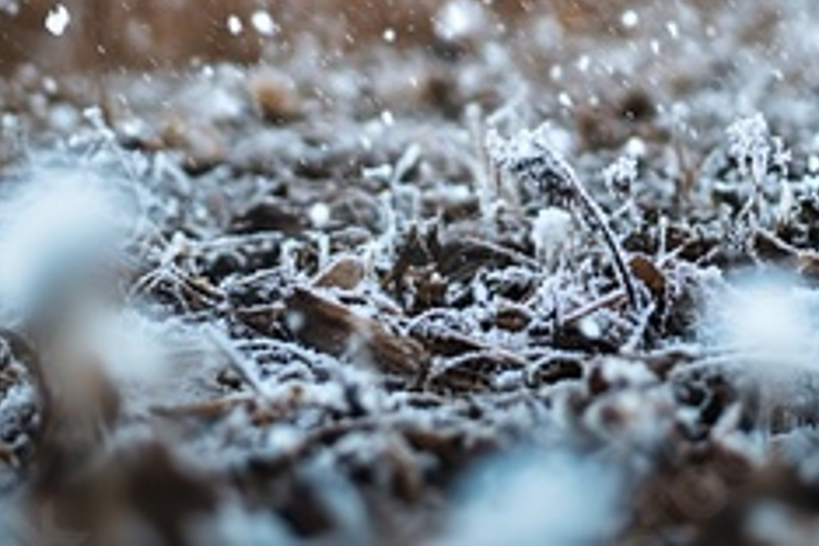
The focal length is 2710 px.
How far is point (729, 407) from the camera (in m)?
0.66
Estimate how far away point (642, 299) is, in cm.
75.1
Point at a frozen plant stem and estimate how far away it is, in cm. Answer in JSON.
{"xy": [561, 194], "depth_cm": 76.3}
